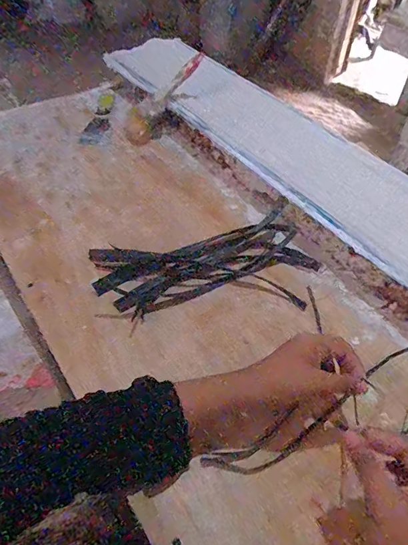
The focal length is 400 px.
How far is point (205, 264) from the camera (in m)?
0.535
